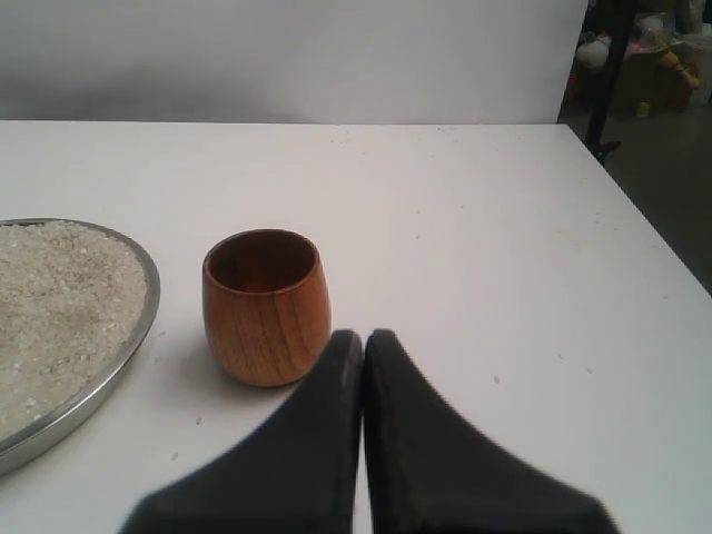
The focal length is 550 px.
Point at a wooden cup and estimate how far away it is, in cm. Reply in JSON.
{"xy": [265, 297], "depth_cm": 30.0}
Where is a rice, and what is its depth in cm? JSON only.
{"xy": [72, 283], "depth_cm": 38.3}
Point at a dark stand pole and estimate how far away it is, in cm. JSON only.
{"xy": [619, 41], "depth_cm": 69.1}
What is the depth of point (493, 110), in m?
0.712
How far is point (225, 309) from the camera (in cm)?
30.7
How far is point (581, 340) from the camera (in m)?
0.384
